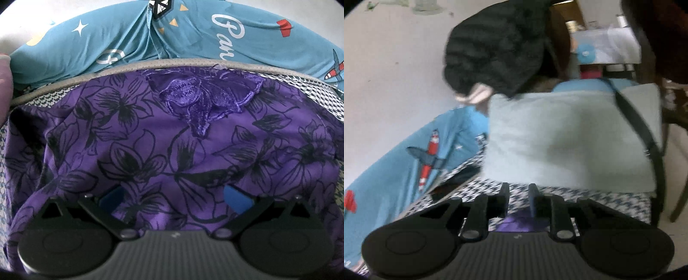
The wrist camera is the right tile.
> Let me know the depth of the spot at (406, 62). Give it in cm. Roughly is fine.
Close to 42 cm.
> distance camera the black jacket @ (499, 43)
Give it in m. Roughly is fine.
0.35 m from the camera.
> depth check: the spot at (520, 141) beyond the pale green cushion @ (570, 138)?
yes
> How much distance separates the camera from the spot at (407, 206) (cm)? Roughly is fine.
The spot at (407, 206) sits about 37 cm away.
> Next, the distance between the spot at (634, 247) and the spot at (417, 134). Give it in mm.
Somewhere around 554 mm.
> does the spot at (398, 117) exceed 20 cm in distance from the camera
yes
